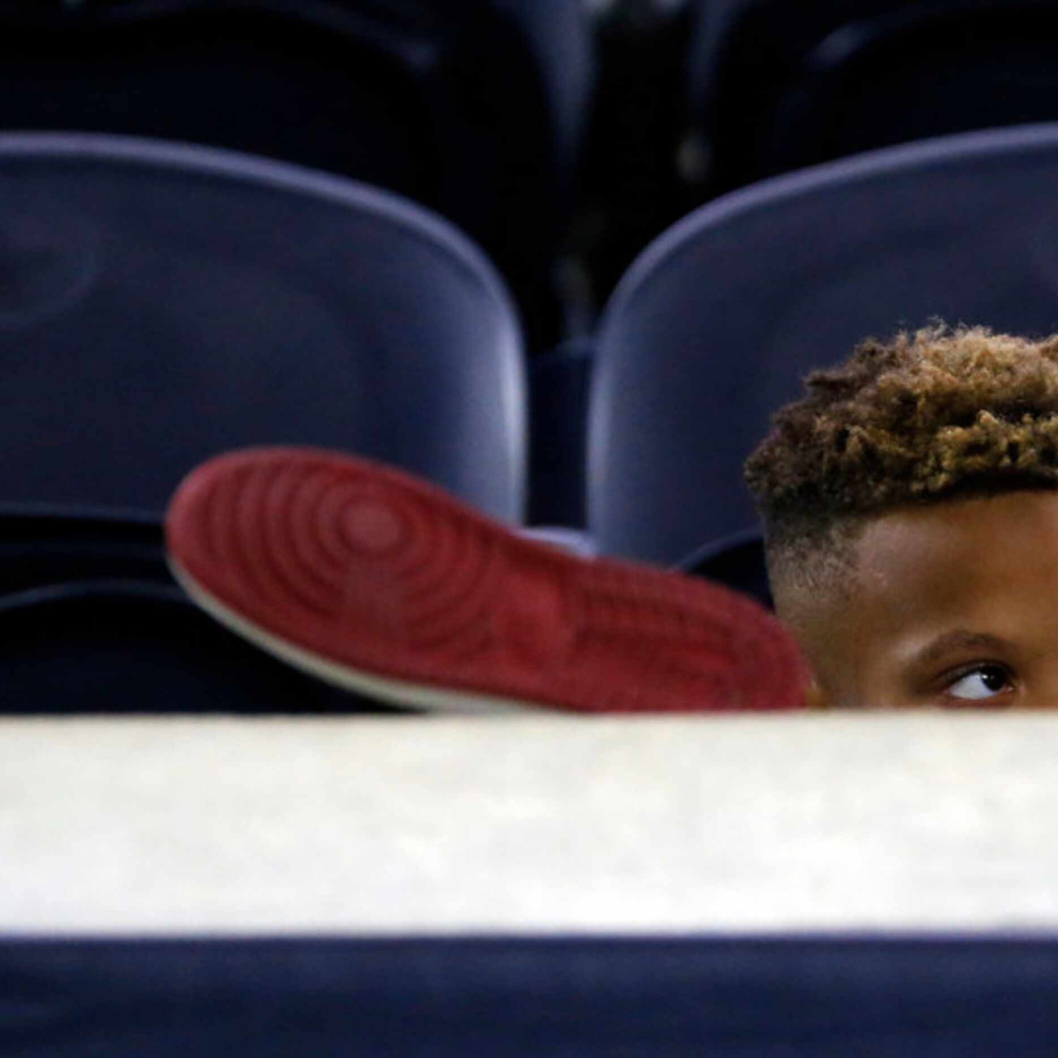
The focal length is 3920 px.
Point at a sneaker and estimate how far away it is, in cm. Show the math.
Position in the image: (457, 600)
Endpoints: (173, 528), (802, 685)
Apparent span = sqrt((802 - 173)**2 + (685 - 528)**2) = 648 px
Actual span ~ 21.5 cm
Depth = focal length * actual span / apparent span = 3920 * 21.5 / 648 = 130.1 cm
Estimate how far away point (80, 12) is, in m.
1.85
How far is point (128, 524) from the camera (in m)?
1.61
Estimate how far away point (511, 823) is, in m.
0.92
